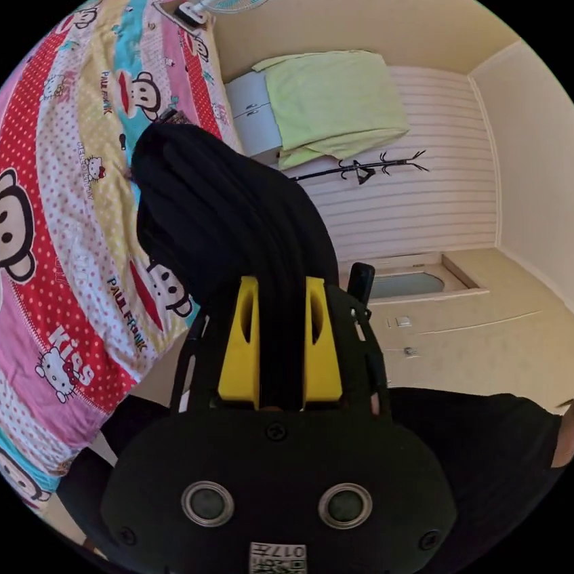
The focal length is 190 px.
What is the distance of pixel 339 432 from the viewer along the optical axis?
0.151 feet

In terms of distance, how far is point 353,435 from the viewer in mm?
45

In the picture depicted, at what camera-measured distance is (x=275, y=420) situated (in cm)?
5.0

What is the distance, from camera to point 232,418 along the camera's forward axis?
0.161 feet

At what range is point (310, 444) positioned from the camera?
4.4 cm

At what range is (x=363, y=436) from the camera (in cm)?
4.4
